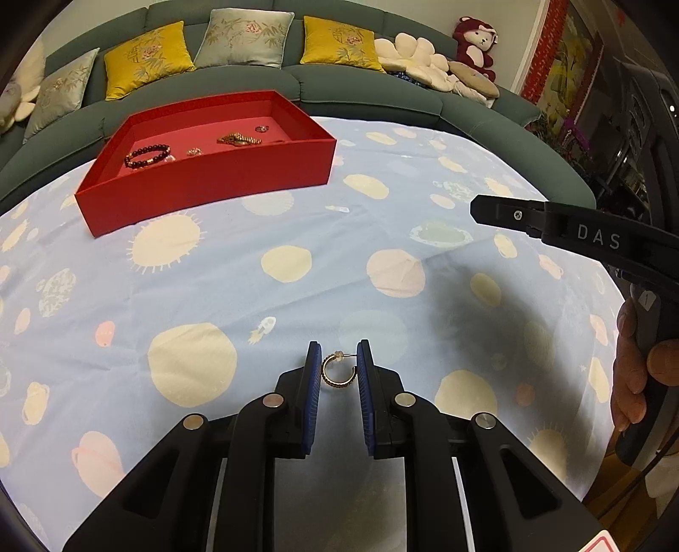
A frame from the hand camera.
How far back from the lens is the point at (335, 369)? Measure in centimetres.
13.8
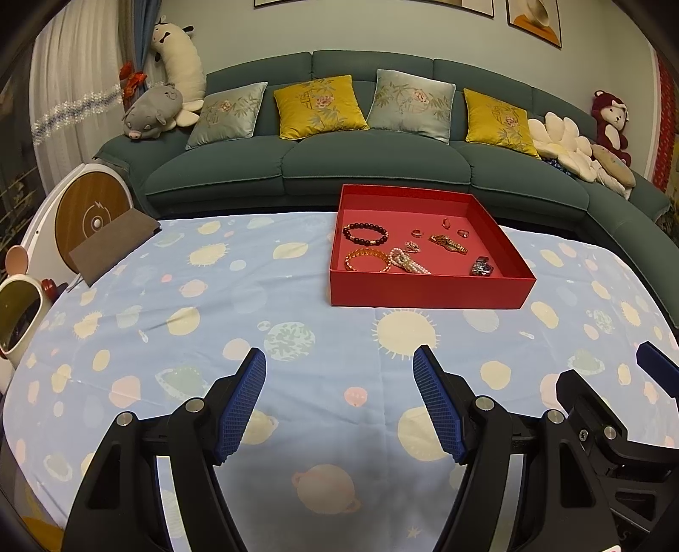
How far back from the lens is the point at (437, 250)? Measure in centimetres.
36.9
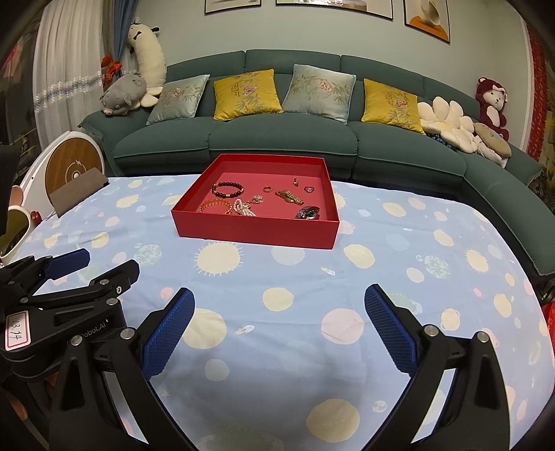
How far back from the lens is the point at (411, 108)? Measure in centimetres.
103.0
